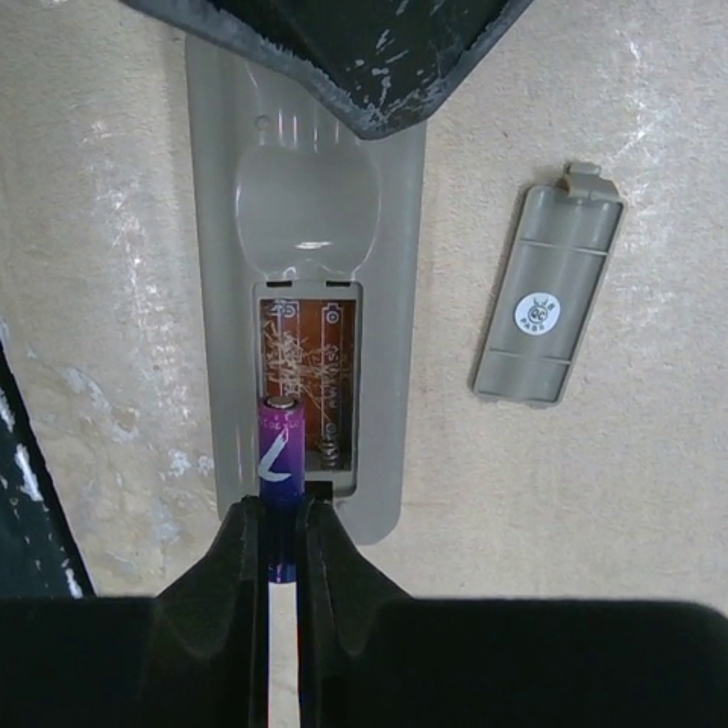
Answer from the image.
<question>Horizontally in the photo, is the path from the grey battery cover near [569, 219] to the purple battery to the right or to the left?
[1] left
[2] right</question>
<answer>1</answer>
<question>Based on the photo, is the grey battery cover near [569, 219] too wide to grip with fingers that open to 50 millimeters?
[1] Yes
[2] No</question>
<answer>2</answer>
